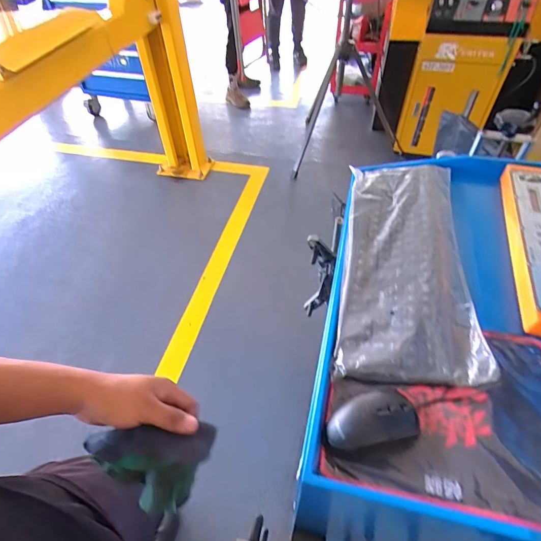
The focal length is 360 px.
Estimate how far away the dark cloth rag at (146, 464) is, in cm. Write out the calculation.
Endpoints: (83, 446), (213, 446)
Real size ≈ 14.3 cm
Size in pixels = 213 − 83 = 130 px
Distance from the camera = focal length × real size / size in pixels = 360 × 14.3 / 130 = 39.6 cm
